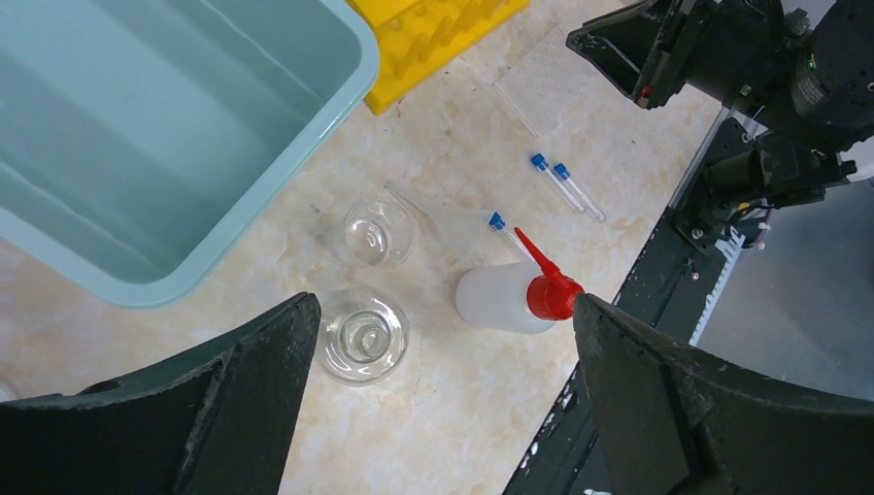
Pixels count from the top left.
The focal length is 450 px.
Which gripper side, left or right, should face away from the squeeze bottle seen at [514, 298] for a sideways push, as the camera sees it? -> left
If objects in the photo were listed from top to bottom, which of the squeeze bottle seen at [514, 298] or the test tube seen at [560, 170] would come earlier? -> the test tube
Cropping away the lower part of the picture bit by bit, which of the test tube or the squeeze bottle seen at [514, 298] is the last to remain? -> the test tube
